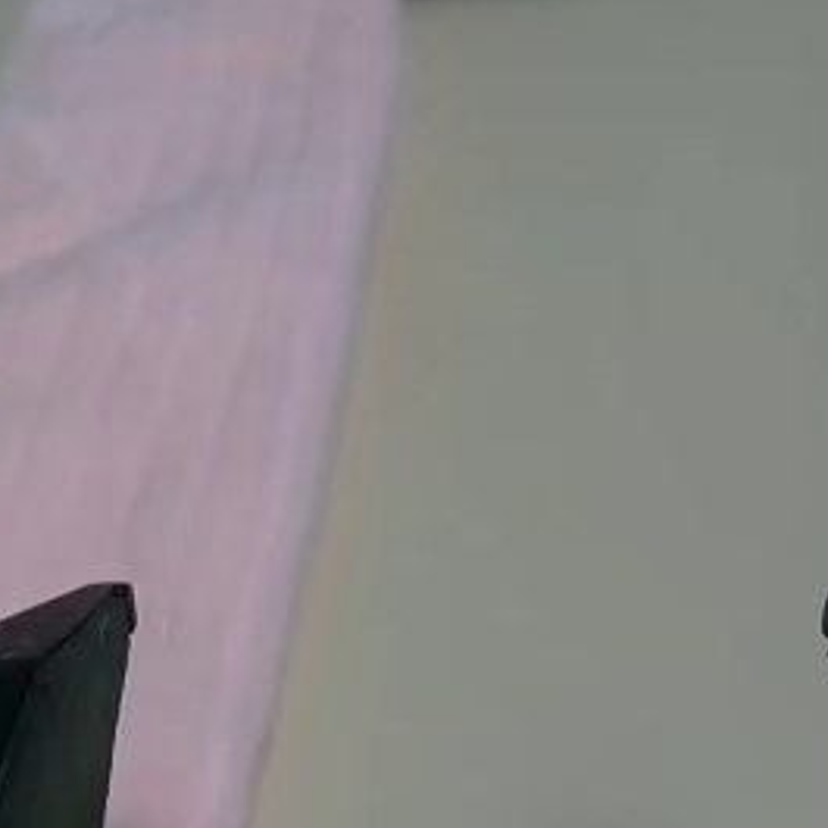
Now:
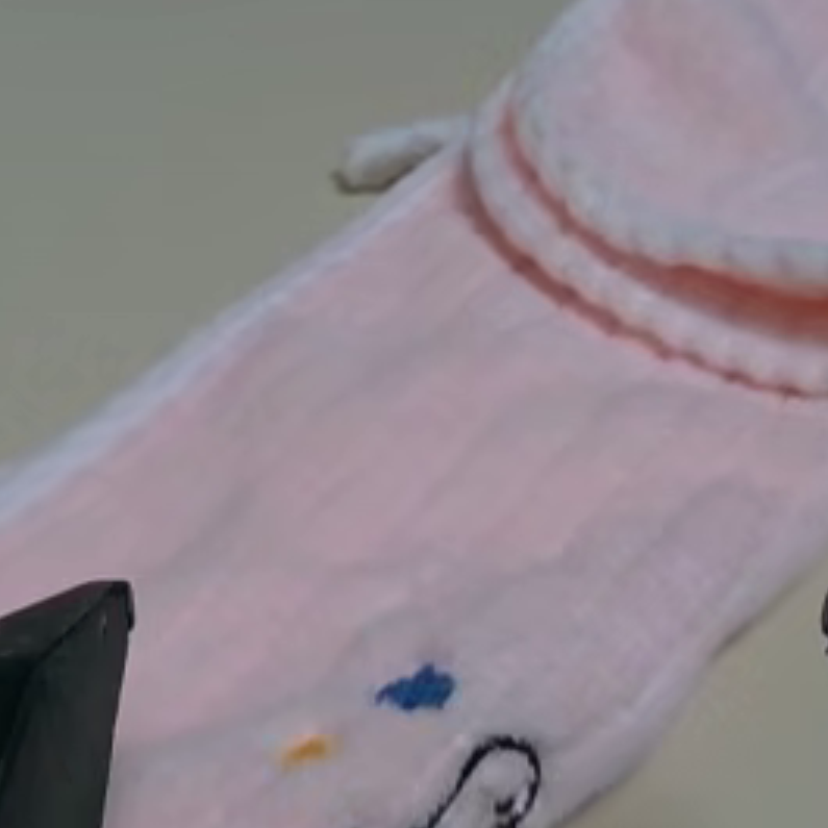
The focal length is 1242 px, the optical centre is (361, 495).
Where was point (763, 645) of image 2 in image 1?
[381, 645]
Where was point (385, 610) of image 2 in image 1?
hidden
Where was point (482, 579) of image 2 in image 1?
hidden
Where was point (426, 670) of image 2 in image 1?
hidden
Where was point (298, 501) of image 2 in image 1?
out of view
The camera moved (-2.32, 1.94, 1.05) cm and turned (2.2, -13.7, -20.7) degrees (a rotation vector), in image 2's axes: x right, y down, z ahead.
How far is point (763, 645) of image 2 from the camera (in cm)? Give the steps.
Match in image 1: (381, 645)
Lens distortion: small
Without the rotation = (381, 645) rotated by (-2.2, 13.7, 20.7) degrees = (613, 749)
Shift in x = 613 - 763 = -150 px
Pixels from centre = 613 - 361 = 252 px
Depth = (focal length × move right - pixels from centre × move ahead) / shift = (1242 × (-2.32) - 252 × 1.05) / (-150) = (-2881.44 - 264.6) / (-150) = -3146.04 / (-150) = 21.0 cm
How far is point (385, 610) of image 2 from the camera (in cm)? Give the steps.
Match in image 1: hidden, so can't triangulate
Depth by eye ≈ 19.7 cm
